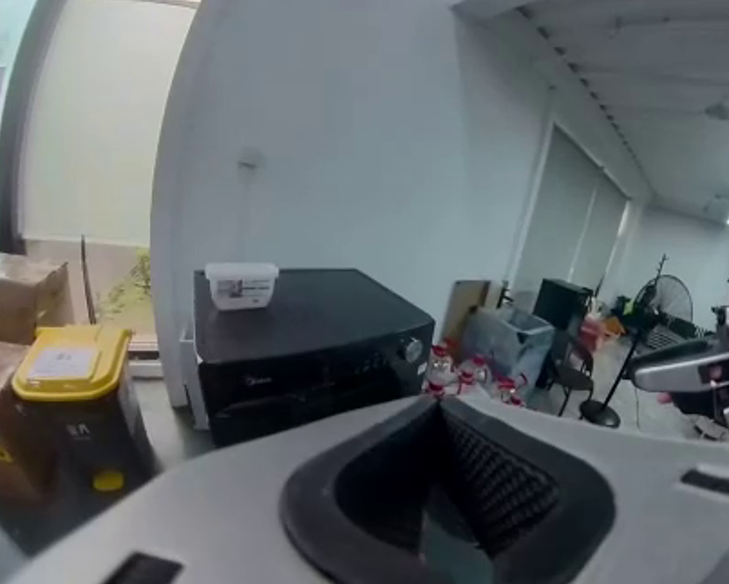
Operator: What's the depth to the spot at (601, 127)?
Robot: ~1.866 m
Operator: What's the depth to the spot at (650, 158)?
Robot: ~2.071 m
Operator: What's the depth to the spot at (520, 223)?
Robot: ~1.905 m
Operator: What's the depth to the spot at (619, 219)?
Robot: ~3.366 m
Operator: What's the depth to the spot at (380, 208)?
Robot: ~1.390 m
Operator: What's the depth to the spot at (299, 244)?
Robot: ~1.296 m
